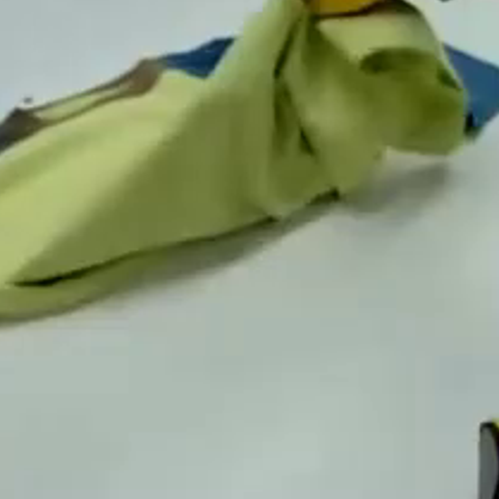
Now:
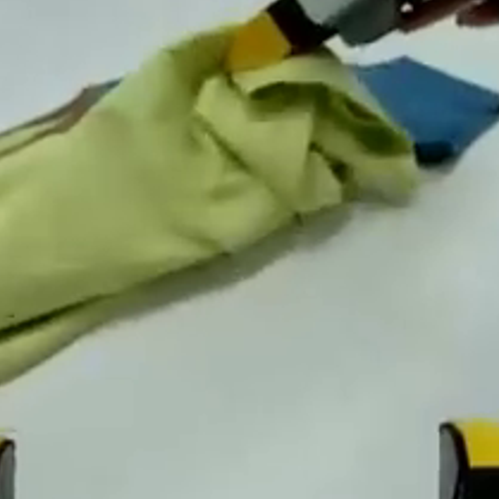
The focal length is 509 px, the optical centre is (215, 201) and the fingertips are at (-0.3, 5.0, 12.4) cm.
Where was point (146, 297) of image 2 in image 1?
[208, 247]
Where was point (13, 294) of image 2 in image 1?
[84, 238]
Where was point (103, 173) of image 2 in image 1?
[172, 129]
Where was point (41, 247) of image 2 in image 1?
[113, 195]
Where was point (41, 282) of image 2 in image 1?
[112, 228]
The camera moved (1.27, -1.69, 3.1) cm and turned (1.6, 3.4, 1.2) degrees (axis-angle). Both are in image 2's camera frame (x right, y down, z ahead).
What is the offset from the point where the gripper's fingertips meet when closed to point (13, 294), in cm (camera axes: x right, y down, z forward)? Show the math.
Same point in image 1: (84, 238)
Lens distortion: too large to triangulate
Depth by eye ~ 20.2 cm
Right of the camera ~ -8.6 cm
Down from the camera ~ 4.0 cm
Offset = (right, down, depth) - fingertips = (-8.6, 4.0, 20.2) - (-0.3, 5.0, 12.4) = (-8.3, -1.0, 7.8) cm
Would closing now pinch that exact spot? no
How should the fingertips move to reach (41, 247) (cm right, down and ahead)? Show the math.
Same point in image 1: (113, 195)
Lens distortion: too large to triangulate
Depth by eye ~ 21.1 cm
Right of the camera ~ -7.5 cm
Down from the camera ~ 2.0 cm
Offset = (right, down, depth) - fingertips = (-7.5, 2.0, 21.1) - (-0.3, 5.0, 12.4) = (-7.2, -3.0, 8.7) cm
Would closing now pinch that exact spot? no
